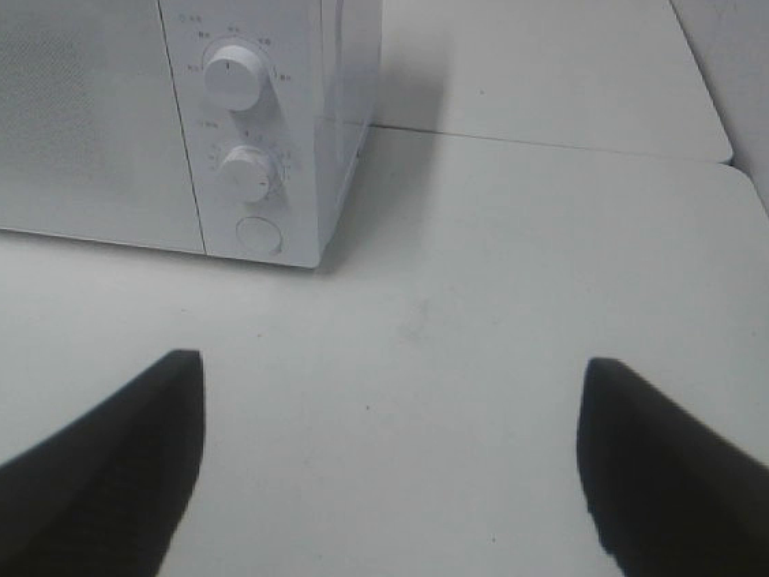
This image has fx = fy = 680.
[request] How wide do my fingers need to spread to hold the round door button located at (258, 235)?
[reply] 34 millimeters.
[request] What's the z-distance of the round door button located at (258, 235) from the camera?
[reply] 522 millimeters.
